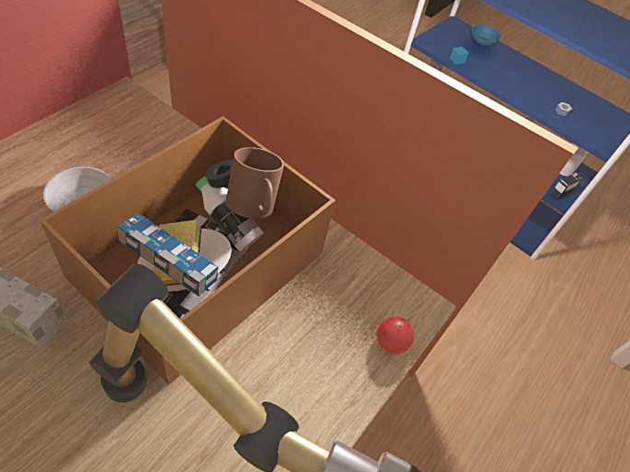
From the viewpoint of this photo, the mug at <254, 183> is 36.0 inches away.
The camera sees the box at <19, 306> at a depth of 33.8 inches.
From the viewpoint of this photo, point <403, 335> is 37.0 inches away.
